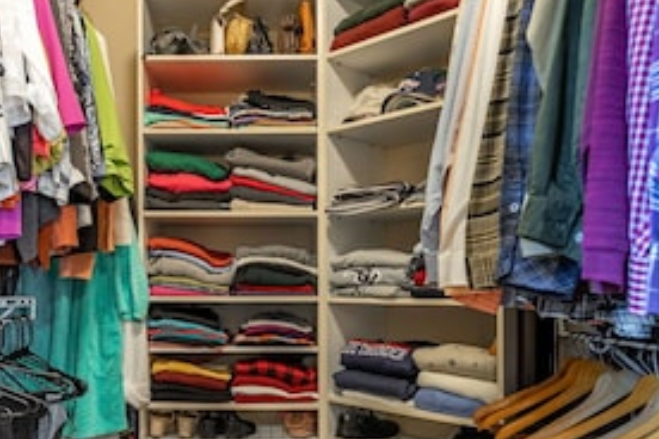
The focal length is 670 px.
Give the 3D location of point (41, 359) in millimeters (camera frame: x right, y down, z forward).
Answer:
(-798, 388, 1740)

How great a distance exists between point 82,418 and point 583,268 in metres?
1.60

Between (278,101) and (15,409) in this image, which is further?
(278,101)

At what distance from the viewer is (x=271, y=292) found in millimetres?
2139

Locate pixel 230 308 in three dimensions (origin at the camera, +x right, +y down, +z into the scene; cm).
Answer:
(-36, 33, 234)

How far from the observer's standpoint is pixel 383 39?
2027 millimetres

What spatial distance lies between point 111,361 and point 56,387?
38 cm

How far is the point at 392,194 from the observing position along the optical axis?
2.03 meters

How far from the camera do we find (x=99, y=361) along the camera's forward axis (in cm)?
193

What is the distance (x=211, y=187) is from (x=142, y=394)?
69 cm

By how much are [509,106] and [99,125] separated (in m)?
1.09

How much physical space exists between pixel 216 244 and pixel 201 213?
1.02ft

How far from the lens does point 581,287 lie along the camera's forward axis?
993 millimetres

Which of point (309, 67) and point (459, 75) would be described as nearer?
point (459, 75)

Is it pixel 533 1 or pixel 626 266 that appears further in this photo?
pixel 533 1

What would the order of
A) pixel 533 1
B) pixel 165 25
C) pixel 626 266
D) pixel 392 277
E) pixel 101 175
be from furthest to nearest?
pixel 165 25 > pixel 392 277 > pixel 101 175 > pixel 533 1 > pixel 626 266

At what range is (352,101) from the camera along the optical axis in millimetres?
2249

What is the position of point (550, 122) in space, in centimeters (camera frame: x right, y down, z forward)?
(28, -12, 93)

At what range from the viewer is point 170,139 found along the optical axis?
2.27 metres

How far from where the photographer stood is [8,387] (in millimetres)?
1449

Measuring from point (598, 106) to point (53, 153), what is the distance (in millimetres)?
1031

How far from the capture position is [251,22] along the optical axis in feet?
7.40

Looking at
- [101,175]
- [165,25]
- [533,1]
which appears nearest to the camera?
[533,1]
